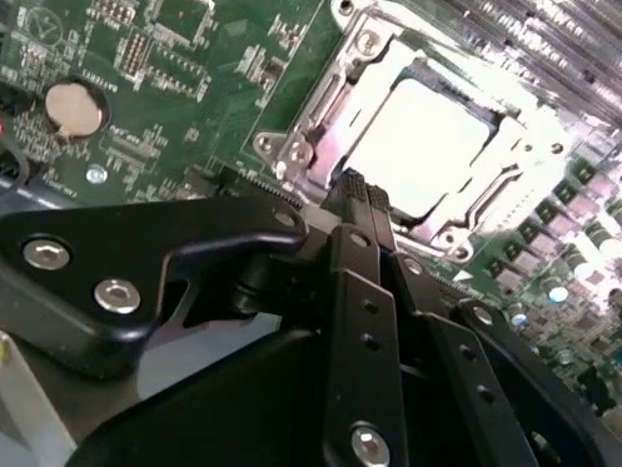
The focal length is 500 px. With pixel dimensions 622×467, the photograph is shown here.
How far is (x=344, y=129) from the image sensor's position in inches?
6.97

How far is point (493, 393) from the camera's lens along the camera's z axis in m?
0.083

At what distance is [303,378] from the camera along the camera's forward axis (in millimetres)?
78

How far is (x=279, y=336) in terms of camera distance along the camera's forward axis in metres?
0.086

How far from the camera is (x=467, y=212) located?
19.6cm

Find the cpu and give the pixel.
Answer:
(419, 147)

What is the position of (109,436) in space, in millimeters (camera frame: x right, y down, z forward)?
(-23, 24, 57)

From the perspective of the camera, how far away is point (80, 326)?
6.6 cm

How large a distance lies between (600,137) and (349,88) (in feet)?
0.314

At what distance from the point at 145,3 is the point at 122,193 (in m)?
0.074

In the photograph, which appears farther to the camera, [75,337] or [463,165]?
[463,165]

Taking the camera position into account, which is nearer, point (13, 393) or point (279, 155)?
point (13, 393)

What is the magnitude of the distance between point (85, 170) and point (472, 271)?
0.544 feet

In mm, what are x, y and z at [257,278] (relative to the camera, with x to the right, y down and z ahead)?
(-12, 10, 107)

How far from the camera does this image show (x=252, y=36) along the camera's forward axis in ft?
0.555

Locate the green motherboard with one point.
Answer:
(170, 29)

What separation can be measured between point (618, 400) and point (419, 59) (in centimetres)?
18.4

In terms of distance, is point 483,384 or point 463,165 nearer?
point 483,384

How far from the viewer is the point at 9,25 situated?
0.171m
